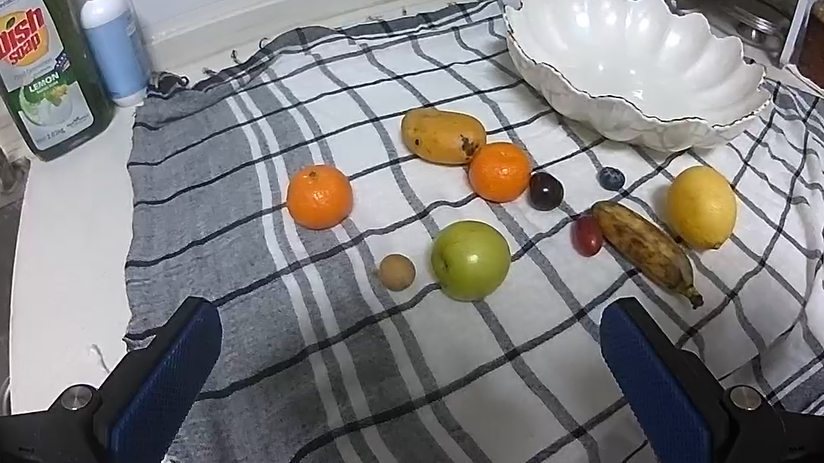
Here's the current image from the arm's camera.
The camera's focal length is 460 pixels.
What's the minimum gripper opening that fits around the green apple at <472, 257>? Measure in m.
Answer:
0.046 m.
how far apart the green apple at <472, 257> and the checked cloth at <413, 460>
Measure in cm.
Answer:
11.9 cm.
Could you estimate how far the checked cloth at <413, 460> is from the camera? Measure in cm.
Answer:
20.7 cm.
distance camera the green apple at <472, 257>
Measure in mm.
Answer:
259 mm.
